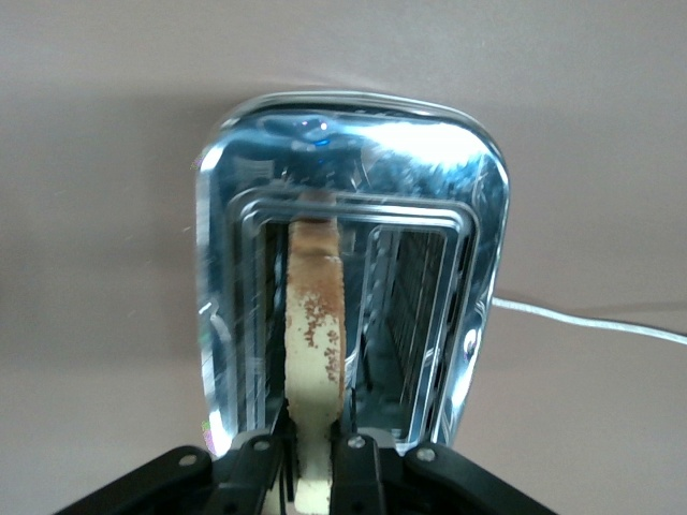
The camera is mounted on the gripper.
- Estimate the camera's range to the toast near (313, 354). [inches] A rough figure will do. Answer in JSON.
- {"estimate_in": 5}
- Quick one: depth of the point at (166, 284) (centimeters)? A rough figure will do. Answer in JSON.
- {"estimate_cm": 40}
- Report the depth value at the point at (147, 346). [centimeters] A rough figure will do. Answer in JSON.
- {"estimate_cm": 43}
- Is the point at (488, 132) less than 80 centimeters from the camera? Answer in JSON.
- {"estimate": true}
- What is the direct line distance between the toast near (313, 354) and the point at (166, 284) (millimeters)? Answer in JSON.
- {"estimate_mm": 315}
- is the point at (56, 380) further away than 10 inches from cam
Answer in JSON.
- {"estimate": true}
